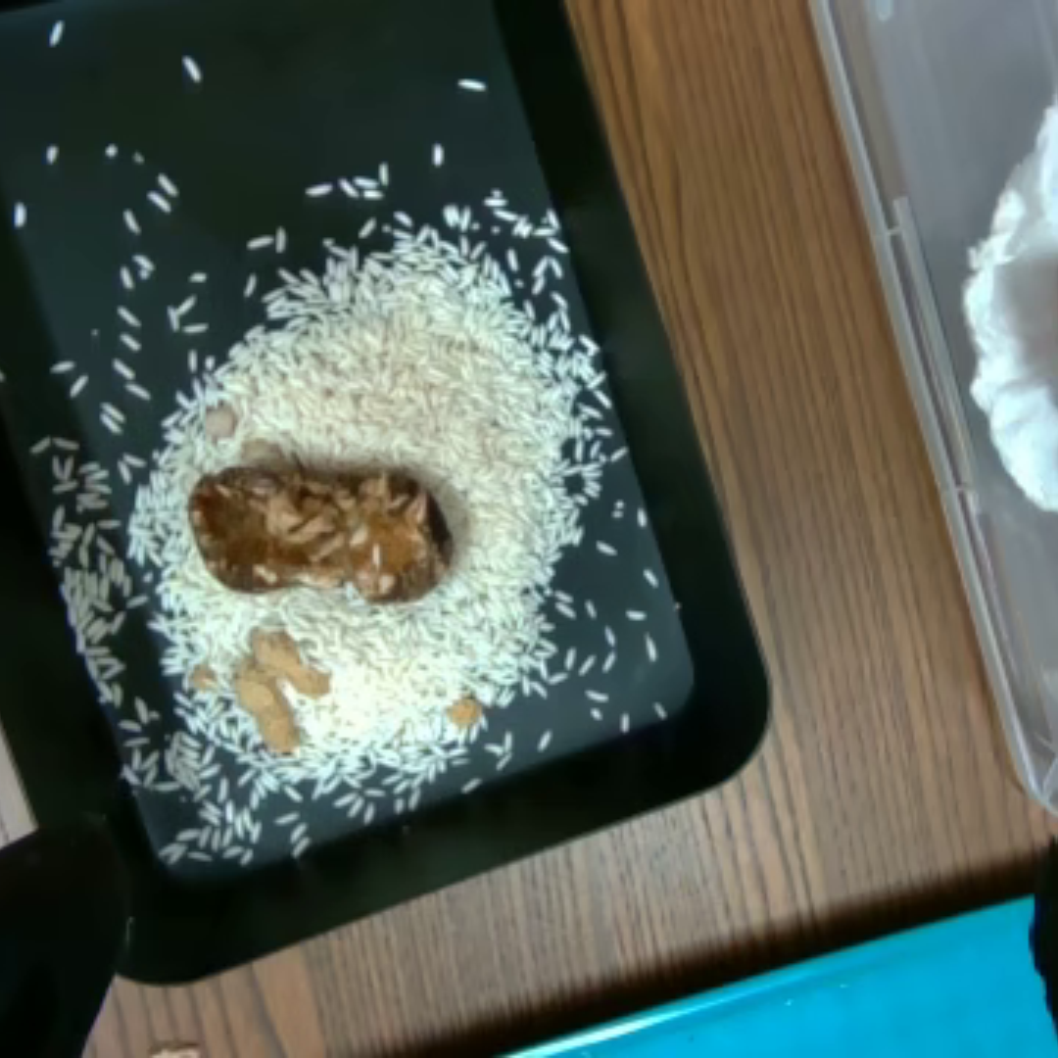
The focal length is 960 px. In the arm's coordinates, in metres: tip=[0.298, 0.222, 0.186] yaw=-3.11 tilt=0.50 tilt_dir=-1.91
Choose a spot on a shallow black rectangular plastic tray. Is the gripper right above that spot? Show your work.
Shallow black rectangular plastic tray: at (218, 915)
Where the gripper would land: (452, 649)
Error right in the picture ≈ -0.064 m
Error up in the picture ≈ -0.073 m
Picture right, in the arm's axes = (cos(yaw), sin(yaw)) = (cos(-3.11), sin(-3.11)) = (-1.000, -0.032)
Picture up, in the arm's axes = (-sin(yaw), cos(yaw)) = (0.032, -1.000)
Move = error right × picture right + error up × picture up = -0.064 × (-1.000, -0.032) + (-0.073) × (0.032, -1.000) = (0.062, 0.075) m
Target = tip + move = (0.298, 0.222) + (0.062, 0.075) = (0.360, 0.297) m
Length of the move = √(0.062² + 0.075²) = 0.097 m
Lined up (within 0.02 m)? 0.097 ≥ 0.02, so no
